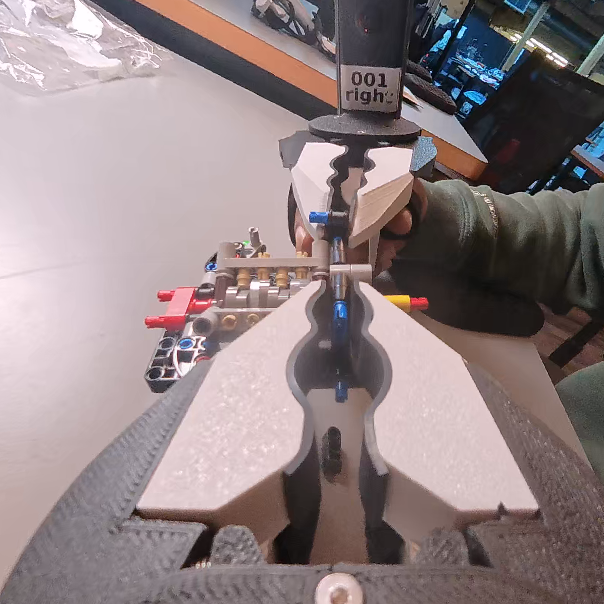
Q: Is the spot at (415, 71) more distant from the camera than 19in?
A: Yes.
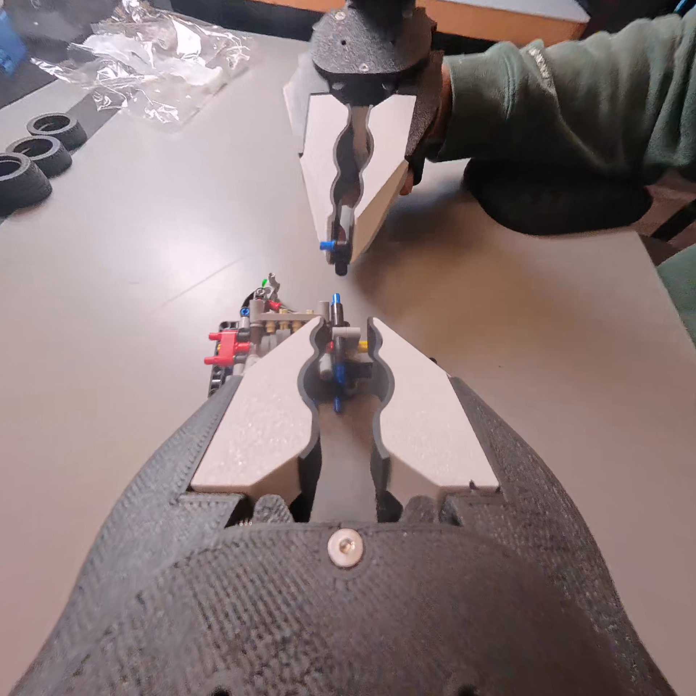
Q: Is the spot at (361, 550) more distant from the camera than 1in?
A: Yes.
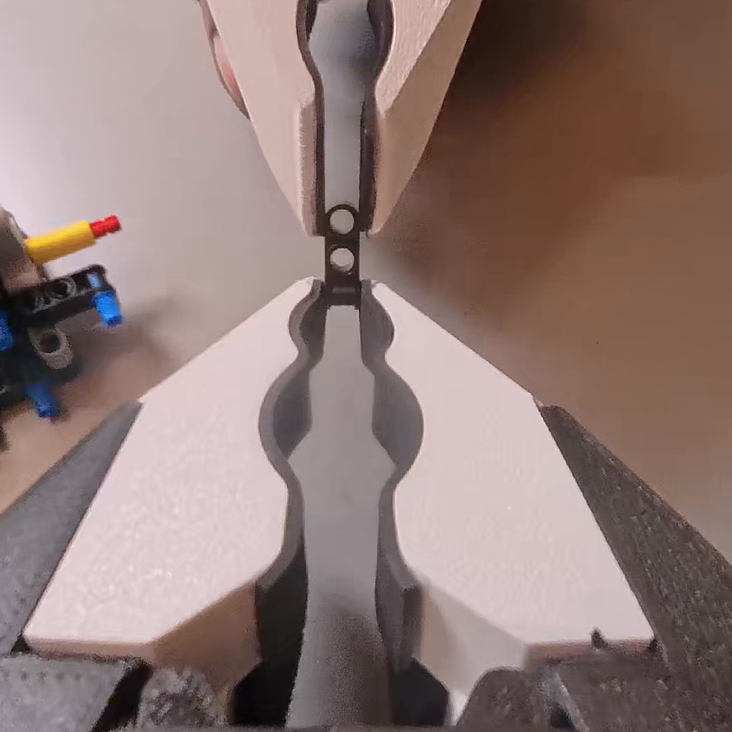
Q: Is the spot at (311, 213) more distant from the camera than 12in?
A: No.
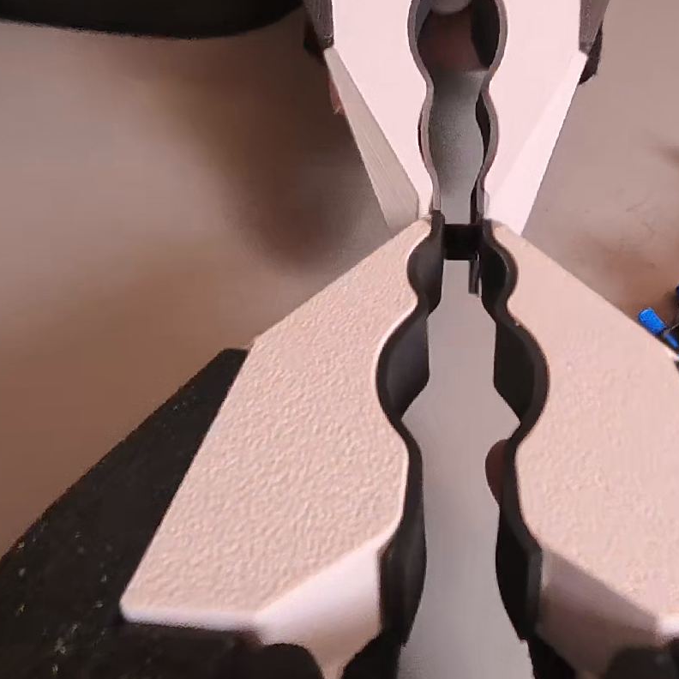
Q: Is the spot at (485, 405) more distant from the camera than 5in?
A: Yes.
